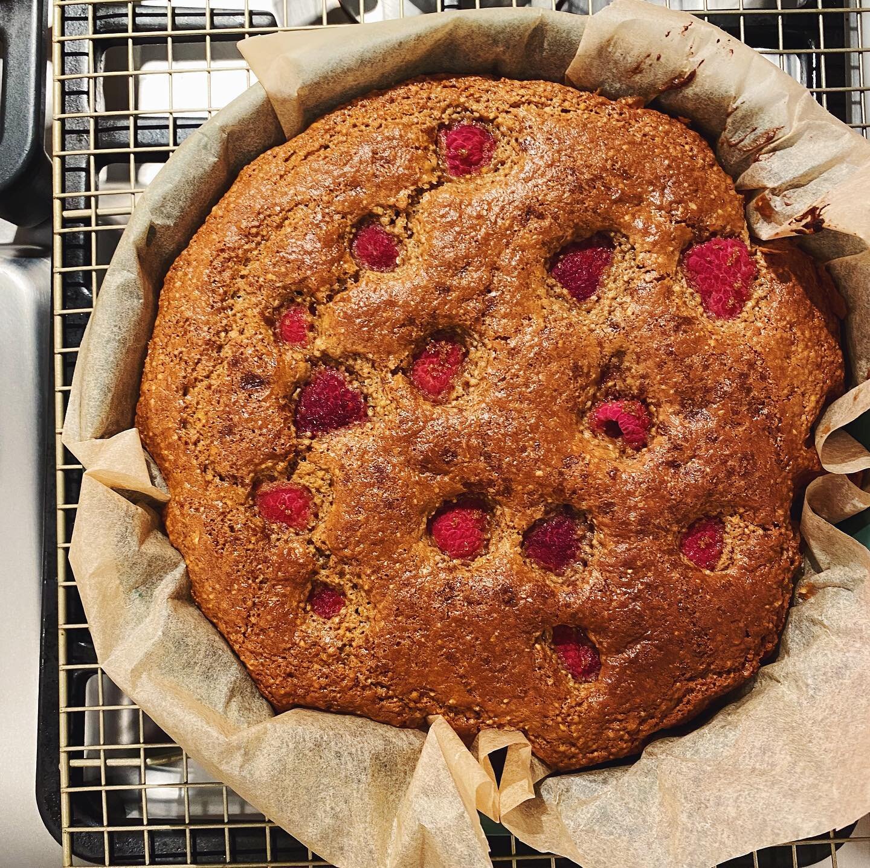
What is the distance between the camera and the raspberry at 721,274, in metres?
Close to 0.367 m.

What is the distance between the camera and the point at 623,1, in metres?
Close to 0.360 m.

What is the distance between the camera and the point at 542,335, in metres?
Close to 0.355 m.

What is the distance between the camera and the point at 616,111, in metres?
Close to 0.369 m.

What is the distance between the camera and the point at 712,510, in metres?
Close to 0.362 m.

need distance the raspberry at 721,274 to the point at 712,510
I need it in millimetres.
About 72 mm.

